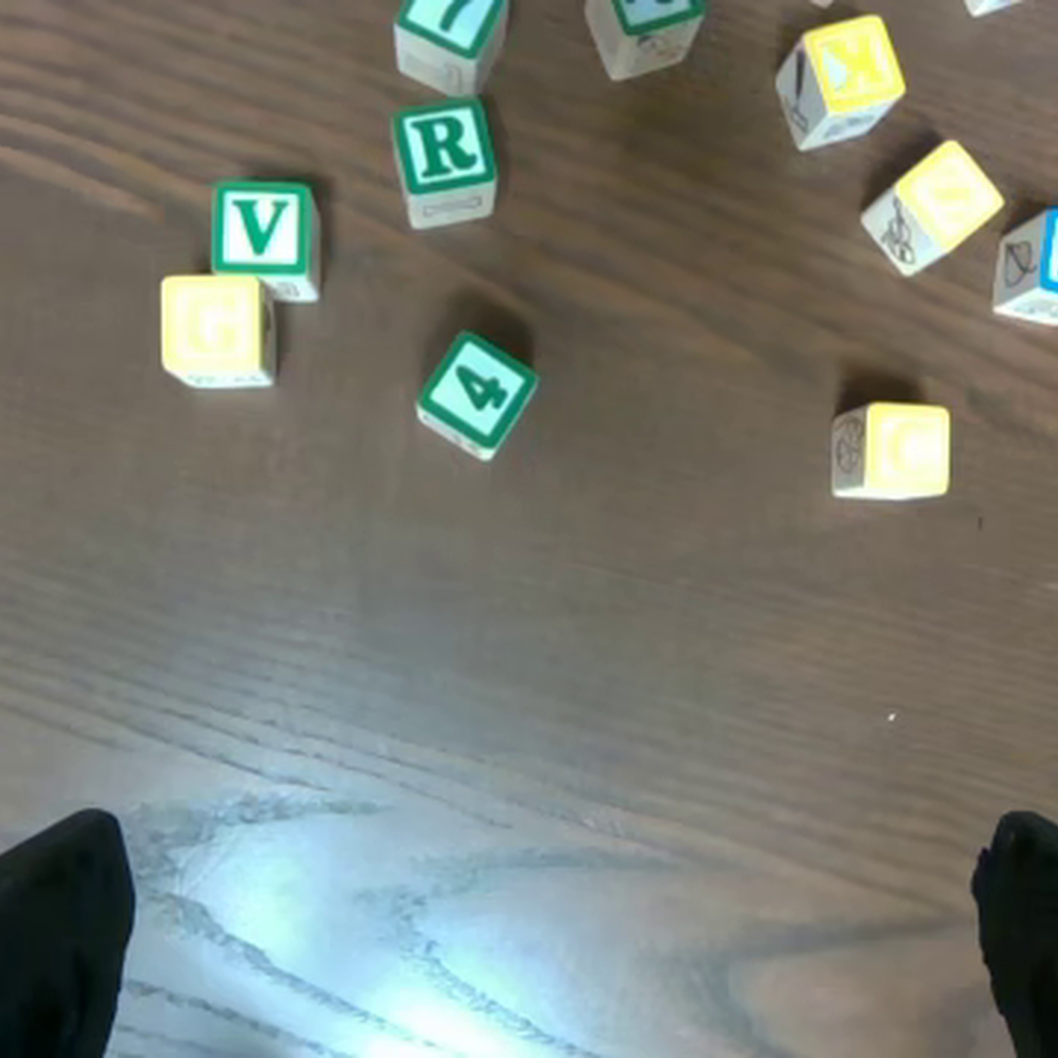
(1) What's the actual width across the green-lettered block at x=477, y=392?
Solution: 3.0 cm
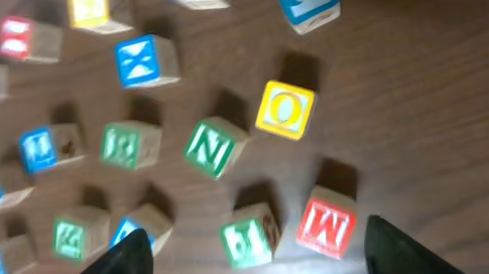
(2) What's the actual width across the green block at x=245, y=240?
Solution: 3.0 cm
